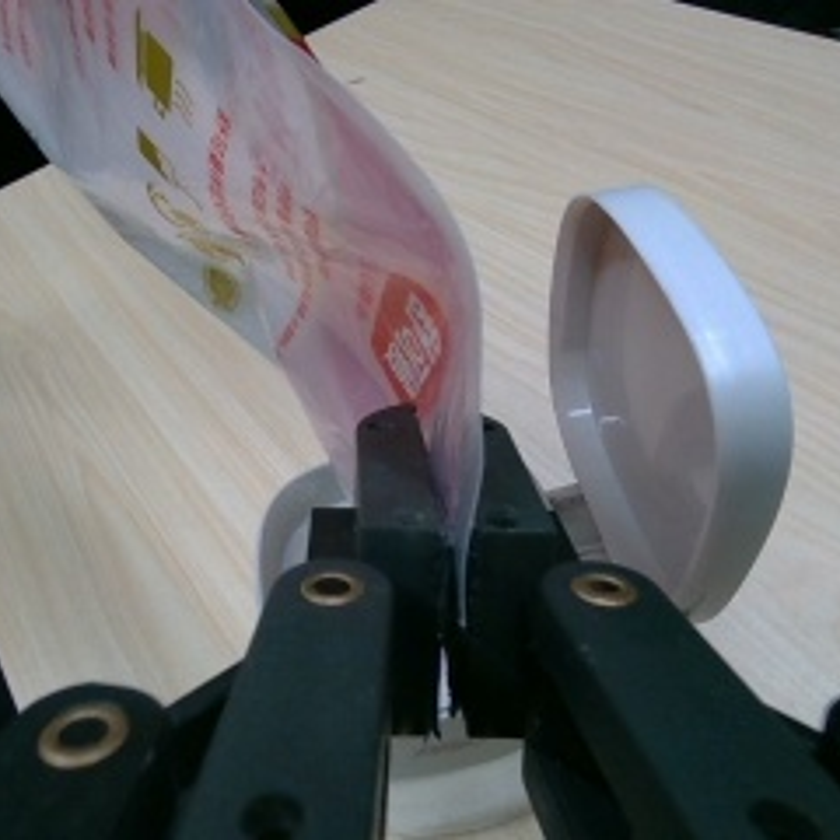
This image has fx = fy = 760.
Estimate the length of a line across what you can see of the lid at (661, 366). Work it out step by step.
True span ≈ 7.3 cm
Endpoints: (609, 192), (730, 594)
Apparent span = √((730 - 609)² + (594 - 192)²) = 420 px
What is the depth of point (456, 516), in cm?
8.6
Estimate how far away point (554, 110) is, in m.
0.495
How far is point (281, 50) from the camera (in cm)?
10.7
